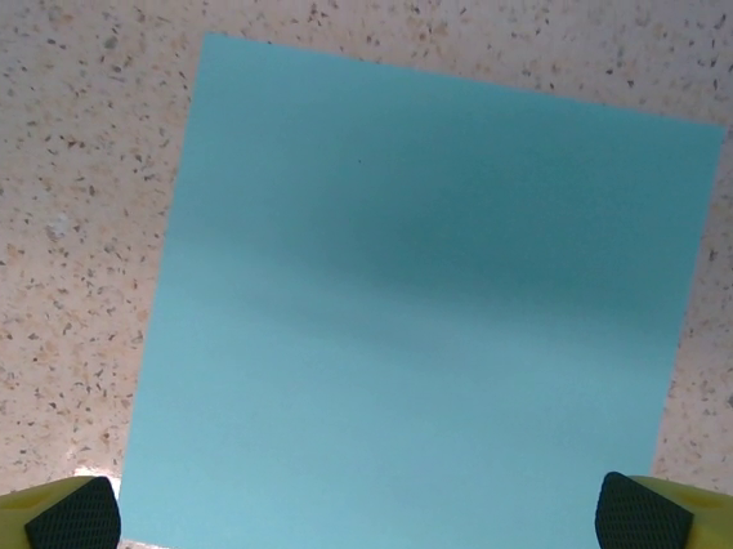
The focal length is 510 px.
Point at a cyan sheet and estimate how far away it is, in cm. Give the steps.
Location: (428, 273)
Edge pixels: (159, 285), (667, 383)
Span in pixels = √((667 − 159)² + (383 − 285)²) = 517 px
Physical span ≈ 18.8 cm
Depth = focal length × physical span ÷ span in pixels = 510 × 18.8 ÷ 517 = 18.5 cm
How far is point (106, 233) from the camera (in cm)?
18.6
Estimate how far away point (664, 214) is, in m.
0.18
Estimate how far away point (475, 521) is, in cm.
18.4
